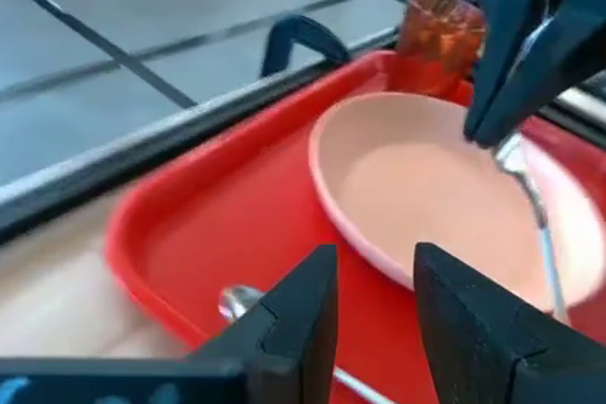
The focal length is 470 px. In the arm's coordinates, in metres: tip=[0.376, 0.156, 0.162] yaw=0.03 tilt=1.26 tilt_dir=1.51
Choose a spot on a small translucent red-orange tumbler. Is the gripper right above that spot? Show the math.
Small translucent red-orange tumbler: at (440, 26)
Going straight down, the gripper lands: below the image
Error right in the image ≈ 0.105 m
Error up in the image ≈ 0.375 m
Image right, in the arm's axes = (cos(yaw), sin(yaw)) = (cos(0.03), sin(0.03)) = (1.000, 0.030)
Image up, in the arm's axes = (-sin(yaw), cos(yaw)) = (-0.030, 1.000)
Move = error right · image right + error up · image up = 0.105 · (1.000, 0.030) + 0.375 · (-0.030, 1.000) = (0.094, 0.378) m
New position = tip + move = (0.376, 0.156) + (0.094, 0.378) = (0.470, 0.534) m
Distance to move = √(0.094² + 0.378²) = 0.390 m
Lined up (within 0.02 m)? 0.390 ≥ 0.02, so no
